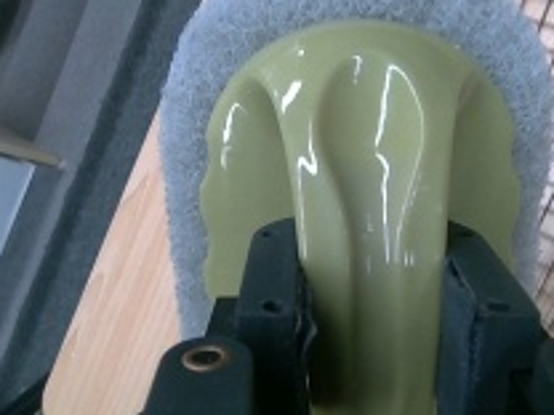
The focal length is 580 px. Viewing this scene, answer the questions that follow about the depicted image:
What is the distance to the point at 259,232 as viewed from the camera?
0.10m

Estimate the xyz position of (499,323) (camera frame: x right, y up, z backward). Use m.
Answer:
(0.029, -0.015, -0.074)

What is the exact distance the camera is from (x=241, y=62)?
0.11 m

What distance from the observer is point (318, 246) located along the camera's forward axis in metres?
0.09

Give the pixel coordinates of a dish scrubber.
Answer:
[366,155]

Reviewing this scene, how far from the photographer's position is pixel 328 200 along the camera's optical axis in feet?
0.29

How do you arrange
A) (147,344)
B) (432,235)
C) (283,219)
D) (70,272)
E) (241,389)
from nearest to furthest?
(241,389) → (432,235) → (283,219) → (147,344) → (70,272)

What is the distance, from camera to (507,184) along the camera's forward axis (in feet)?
0.35

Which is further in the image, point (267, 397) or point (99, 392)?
point (99, 392)

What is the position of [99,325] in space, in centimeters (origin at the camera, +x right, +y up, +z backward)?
(-13.5, -9.1, -44.7)

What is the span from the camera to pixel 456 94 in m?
0.09

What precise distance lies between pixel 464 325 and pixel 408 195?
0.02 m

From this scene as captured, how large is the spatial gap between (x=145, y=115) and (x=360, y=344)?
1.30m

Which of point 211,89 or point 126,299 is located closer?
point 211,89

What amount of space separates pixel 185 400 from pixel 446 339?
4.1 centimetres

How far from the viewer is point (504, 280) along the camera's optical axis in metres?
0.08

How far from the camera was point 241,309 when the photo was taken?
0.08 metres
